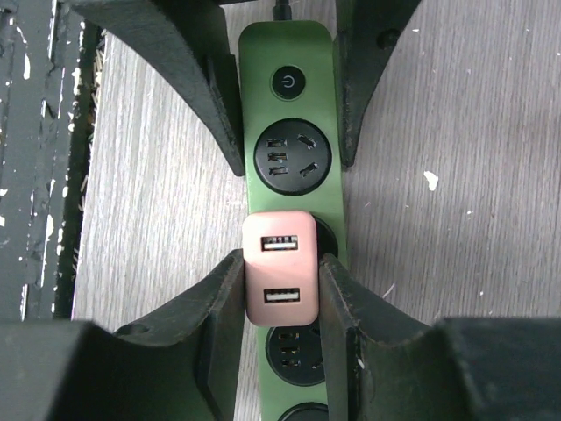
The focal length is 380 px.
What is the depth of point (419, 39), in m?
0.207
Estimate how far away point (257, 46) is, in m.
0.176
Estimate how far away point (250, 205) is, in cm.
17.7
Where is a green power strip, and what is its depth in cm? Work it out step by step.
Location: (288, 44)
Edges: (245, 147), (337, 141)
Apparent size = √((337 − 245)² + (147 − 141)²) = 92 px
Physical size ≈ 4.3 cm
Distance = focal length × physical size ÷ apparent size = 380 × 4.3 ÷ 92 = 17.8 cm
